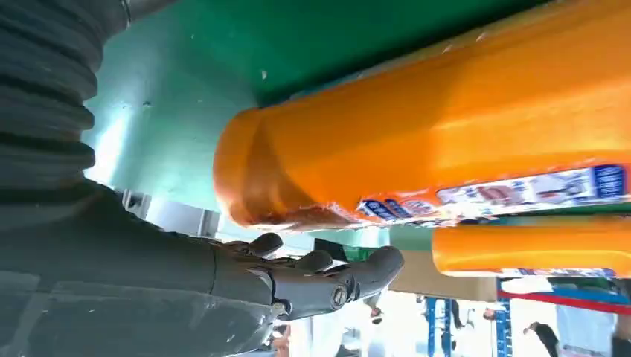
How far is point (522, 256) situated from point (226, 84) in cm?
33.3

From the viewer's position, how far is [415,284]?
29.59 inches

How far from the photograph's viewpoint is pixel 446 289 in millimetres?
731

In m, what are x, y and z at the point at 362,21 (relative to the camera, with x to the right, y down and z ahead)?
(0.018, -0.062, 0.125)

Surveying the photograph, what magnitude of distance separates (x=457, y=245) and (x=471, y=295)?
0.43m

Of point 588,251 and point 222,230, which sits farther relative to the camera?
point 222,230

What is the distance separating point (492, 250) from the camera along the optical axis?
0.35 metres

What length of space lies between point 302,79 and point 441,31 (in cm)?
7.1

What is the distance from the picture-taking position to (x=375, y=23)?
0.410 feet

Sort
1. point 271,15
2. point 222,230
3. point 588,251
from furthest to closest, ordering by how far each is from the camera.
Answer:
point 222,230 > point 588,251 > point 271,15

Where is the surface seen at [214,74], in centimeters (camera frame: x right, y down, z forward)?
(-5.4, -5.7, 17.1)

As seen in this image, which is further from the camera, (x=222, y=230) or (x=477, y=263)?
(x=222, y=230)

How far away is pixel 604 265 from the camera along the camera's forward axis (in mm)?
301

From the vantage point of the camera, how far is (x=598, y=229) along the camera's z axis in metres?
0.31

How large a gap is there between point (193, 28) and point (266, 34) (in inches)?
1.27

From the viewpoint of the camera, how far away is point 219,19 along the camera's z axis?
132 mm

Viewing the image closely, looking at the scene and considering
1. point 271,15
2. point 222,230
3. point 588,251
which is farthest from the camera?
point 222,230

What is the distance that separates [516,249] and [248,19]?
1.122 ft

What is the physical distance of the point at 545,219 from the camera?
1.108 ft

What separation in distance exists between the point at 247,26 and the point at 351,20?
44 millimetres

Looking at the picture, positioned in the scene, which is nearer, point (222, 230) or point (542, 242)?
point (542, 242)

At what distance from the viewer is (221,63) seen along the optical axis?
0.16 metres

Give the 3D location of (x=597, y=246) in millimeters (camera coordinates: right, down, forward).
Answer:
(267, 63, 303)
